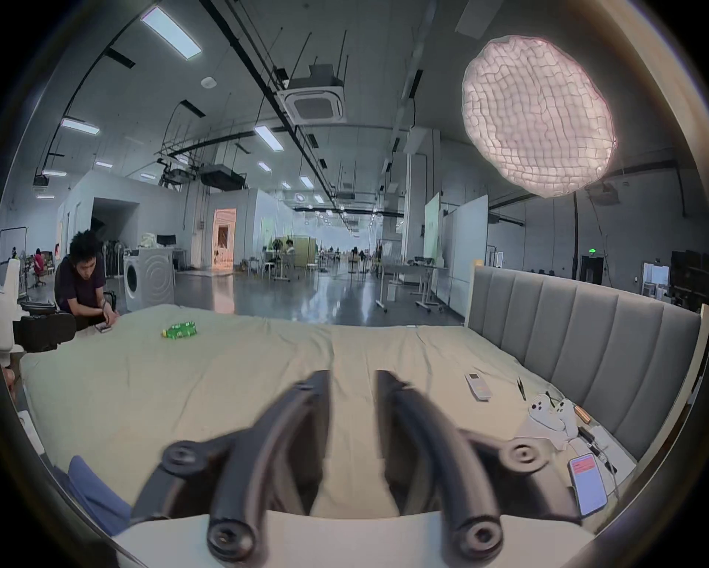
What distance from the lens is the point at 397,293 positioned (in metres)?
4.728

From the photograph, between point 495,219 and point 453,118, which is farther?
point 495,219

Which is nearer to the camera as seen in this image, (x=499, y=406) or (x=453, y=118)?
(x=499, y=406)

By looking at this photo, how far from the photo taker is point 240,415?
374mm

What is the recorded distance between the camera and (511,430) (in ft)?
1.069

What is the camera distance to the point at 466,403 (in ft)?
1.493

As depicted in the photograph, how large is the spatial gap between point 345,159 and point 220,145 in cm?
466.6

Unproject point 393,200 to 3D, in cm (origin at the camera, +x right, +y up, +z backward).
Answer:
(141.0, 307.4, -728.3)

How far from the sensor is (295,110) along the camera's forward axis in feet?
8.796

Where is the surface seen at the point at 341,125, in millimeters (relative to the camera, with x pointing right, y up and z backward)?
(-406, 4893, -5294)

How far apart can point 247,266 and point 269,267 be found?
140.1 cm

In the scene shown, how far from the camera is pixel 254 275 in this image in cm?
587.7

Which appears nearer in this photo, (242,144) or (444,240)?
(444,240)

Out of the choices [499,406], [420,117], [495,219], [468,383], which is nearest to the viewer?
[499,406]

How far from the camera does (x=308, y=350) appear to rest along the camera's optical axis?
76.1 centimetres

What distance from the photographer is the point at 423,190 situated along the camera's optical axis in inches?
222.57

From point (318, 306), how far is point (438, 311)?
6.626 feet

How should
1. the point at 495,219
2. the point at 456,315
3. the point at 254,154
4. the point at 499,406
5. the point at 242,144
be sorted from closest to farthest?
1. the point at 499,406
2. the point at 456,315
3. the point at 242,144
4. the point at 254,154
5. the point at 495,219

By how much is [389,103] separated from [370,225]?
4295 mm

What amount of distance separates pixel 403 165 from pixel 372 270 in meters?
3.845

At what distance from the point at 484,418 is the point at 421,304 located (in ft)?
10.817

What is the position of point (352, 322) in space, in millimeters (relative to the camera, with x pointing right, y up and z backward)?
(-32, -494, -2711)

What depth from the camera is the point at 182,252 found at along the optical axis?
5.613 m
